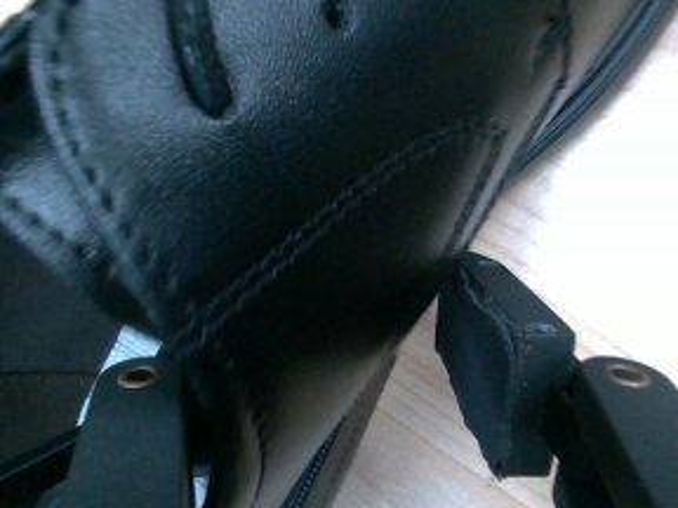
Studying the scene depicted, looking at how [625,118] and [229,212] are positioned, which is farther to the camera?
[625,118]

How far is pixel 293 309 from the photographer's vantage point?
0.197ft

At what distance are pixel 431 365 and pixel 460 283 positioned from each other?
2.10 inches

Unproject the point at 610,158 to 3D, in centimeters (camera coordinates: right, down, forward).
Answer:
(6.5, -2.3, 12.7)

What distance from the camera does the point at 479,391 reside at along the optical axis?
8.6 cm

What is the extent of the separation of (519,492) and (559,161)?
0.083 m

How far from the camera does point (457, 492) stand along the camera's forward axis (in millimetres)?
132

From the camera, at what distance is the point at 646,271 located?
12.2cm

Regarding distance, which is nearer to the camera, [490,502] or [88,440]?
[88,440]

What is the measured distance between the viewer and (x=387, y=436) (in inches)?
5.50

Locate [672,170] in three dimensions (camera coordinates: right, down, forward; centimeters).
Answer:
(7.7, -1.9, 12.3)

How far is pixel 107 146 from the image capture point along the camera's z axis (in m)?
0.046

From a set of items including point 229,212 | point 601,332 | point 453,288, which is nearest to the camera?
point 229,212

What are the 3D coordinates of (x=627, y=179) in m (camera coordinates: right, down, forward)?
(0.068, -0.018, 0.126)

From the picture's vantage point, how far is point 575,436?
0.071 metres

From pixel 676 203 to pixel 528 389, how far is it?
76 mm

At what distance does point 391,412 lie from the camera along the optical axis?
5.51 inches

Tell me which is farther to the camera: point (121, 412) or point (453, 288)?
point (453, 288)

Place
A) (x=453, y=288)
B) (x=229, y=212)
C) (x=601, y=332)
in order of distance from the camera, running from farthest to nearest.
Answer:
(x=601, y=332)
(x=453, y=288)
(x=229, y=212)

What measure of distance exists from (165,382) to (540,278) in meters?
0.097

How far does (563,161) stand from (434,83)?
72 mm

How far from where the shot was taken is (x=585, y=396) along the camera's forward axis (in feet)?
0.225

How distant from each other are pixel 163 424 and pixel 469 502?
0.099 m
